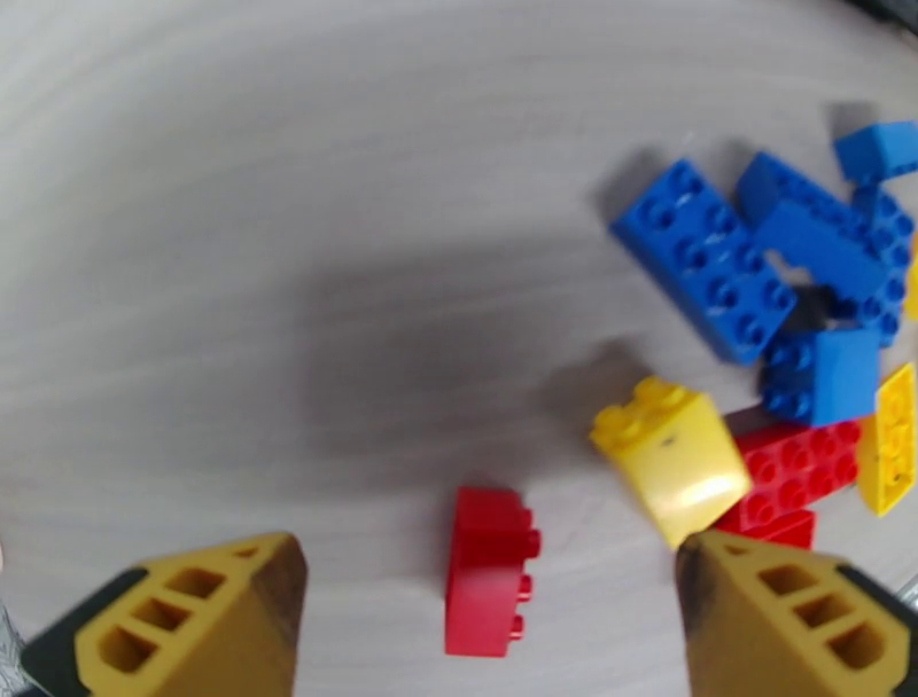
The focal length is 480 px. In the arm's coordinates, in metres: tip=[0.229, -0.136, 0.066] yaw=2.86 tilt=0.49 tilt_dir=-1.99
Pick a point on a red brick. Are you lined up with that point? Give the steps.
Red brick: pixel (490, 574)
Going straight down, the gripper lands at: (480, 511)
Error right in the image ~ 0.002 m
Error up in the image ~ -0.018 m
Image right, in the arm's axes = (cos(yaw), sin(yaw)) = (cos(2.86), sin(2.86)) = (-0.961, 0.278)
Image up, in the arm's axes = (-sin(yaw), cos(yaw)) = (-0.278, -0.961)
Move = error right * image right + error up * image up = 0.002 * (-0.961, 0.278) + (-0.018) * (-0.278, -0.961) = (0.003, 0.018) m
Target = tip + move = (0.229, -0.136) + (0.003, 0.018) = (0.232, -0.118) m
Distance to move = sqrt(0.003**2 + 0.018**2) = 0.018 m
Lined up (within 0.02 m)? 0.018 < 0.02, so yes
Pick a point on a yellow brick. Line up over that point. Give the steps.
Yellow brick: pixel (670, 459)
Going straight down, the gripper lands at: (480, 511)
Error right in the image ~ 0.051 m
Error up in the image ~ 0.014 m
Image right, in the arm's axes = (cos(yaw), sin(yaw)) = (cos(2.86), sin(2.86)) = (-0.961, 0.278)
Image up, in the arm's axes = (-sin(yaw), cos(yaw)) = (-0.278, -0.961)
Move = error right * image right + error up * image up = 0.051 * (-0.961, 0.278) + 0.014 * (-0.278, -0.961) = (-0.053, 0.001) m
Target = tip + move = (0.229, -0.136) + (-0.053, 0.001) = (0.176, -0.135) m
Distance to move = sqrt((-0.053)**2 + 0.001**2) = 0.053 m
Lined up before the move (within 0.02 m)? 0.053 >= 0.02, so no
